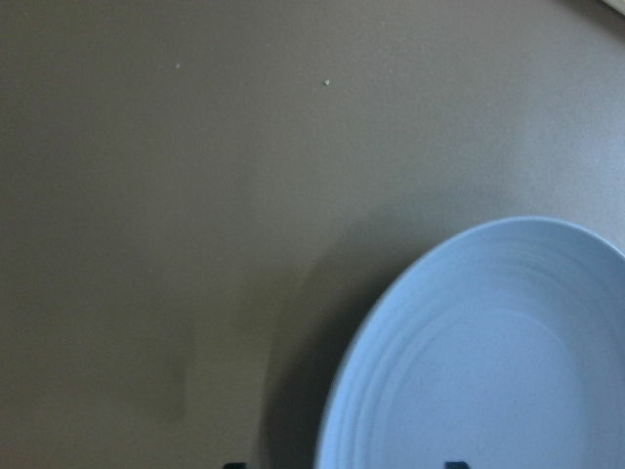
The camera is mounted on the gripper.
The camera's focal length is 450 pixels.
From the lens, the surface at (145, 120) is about 18.2 cm away.
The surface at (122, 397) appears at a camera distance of 17.3 cm.
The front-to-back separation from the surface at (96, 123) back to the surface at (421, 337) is 4.0 cm.
